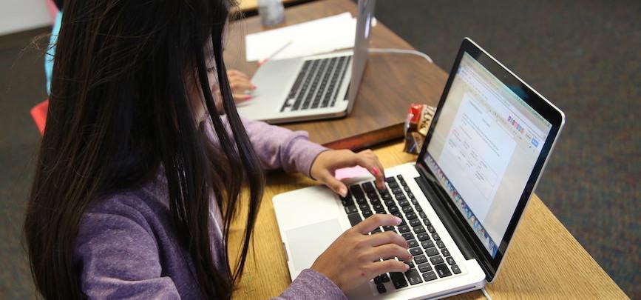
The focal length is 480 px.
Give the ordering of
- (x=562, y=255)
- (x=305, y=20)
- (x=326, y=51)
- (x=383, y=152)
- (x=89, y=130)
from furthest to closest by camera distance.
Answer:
(x=305, y=20) → (x=326, y=51) → (x=383, y=152) → (x=562, y=255) → (x=89, y=130)

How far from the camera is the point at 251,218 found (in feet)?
2.40

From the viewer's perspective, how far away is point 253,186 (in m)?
0.74

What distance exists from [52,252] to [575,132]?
2110mm

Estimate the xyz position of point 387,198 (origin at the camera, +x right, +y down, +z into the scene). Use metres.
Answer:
(0.11, 0.08, 0.80)

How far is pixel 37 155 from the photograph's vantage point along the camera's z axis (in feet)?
2.09

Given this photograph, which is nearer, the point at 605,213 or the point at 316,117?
the point at 316,117

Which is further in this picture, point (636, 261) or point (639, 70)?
point (639, 70)

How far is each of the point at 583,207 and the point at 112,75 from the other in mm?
1738

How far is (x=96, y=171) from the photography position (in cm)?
58

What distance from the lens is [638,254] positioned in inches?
61.6

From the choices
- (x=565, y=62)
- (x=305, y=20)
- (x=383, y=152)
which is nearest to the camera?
(x=383, y=152)

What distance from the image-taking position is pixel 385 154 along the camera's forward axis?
3.16ft

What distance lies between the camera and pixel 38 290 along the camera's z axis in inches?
25.9

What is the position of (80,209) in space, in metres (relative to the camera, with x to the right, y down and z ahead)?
(-0.28, 0.07, 0.57)

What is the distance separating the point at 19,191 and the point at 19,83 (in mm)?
1329

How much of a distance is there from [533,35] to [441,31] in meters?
0.54

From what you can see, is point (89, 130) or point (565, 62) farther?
point (565, 62)

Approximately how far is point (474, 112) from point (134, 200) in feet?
1.61

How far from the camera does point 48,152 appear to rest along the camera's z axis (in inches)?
23.6

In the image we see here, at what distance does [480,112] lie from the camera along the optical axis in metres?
0.70

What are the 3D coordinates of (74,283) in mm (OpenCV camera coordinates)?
(-300, 162, 590)

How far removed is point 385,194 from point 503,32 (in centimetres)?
248
